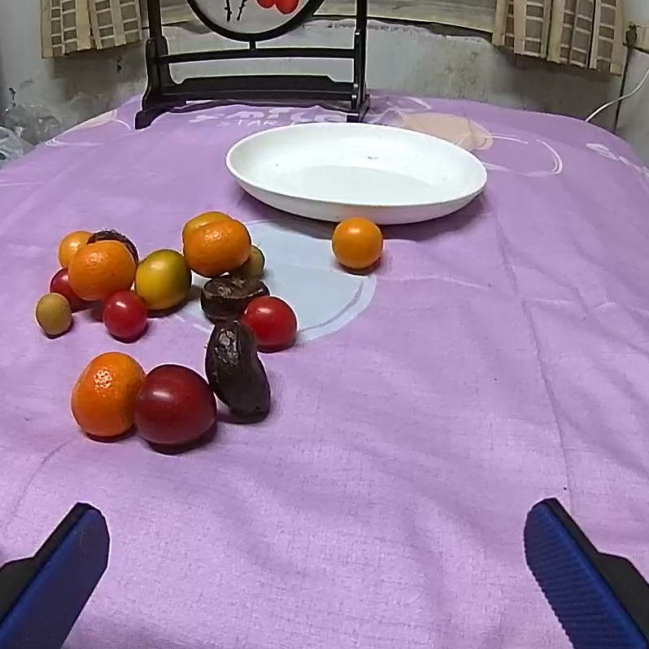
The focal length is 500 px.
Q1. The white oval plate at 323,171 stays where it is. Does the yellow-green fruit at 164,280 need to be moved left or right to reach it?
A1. right

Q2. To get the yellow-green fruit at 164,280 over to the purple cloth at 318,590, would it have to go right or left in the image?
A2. right

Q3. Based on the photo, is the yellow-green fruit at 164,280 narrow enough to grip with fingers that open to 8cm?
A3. yes

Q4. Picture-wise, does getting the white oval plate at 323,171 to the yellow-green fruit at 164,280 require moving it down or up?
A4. down

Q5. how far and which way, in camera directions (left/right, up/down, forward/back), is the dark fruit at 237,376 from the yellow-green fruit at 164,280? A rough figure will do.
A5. 6cm to the right, then 6cm down, then 7cm back

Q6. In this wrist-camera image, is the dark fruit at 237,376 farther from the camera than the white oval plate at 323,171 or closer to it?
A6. closer

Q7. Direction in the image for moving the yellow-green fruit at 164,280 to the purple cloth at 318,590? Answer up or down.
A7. down

